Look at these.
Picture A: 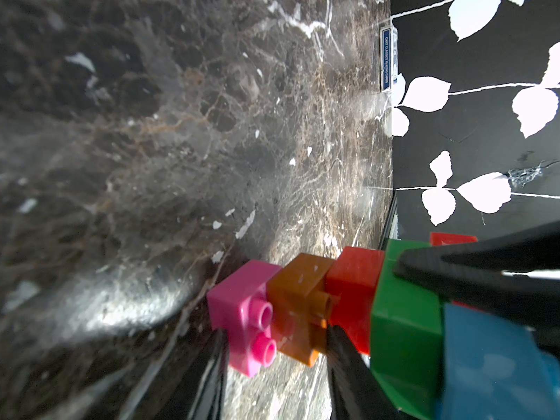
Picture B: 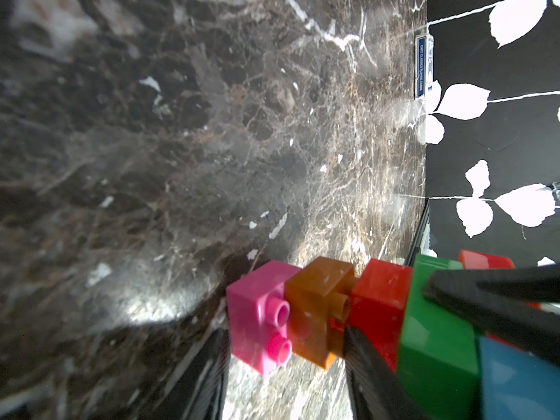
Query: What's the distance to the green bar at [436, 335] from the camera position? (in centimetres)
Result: 7.1
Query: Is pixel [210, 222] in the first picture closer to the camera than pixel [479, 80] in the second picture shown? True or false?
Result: True
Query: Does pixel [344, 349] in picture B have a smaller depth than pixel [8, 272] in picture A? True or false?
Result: False
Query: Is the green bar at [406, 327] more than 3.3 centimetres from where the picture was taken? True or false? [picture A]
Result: True
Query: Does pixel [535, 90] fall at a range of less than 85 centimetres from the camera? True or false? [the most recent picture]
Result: True
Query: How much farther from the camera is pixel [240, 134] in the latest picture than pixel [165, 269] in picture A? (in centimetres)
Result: 2.1
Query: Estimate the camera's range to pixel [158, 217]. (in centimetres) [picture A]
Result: 7.7
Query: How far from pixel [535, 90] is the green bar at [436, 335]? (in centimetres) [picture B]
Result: 67.7
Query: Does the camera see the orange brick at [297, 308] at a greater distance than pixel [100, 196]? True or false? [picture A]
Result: True
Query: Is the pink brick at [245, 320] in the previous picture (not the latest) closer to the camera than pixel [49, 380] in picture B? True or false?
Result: False
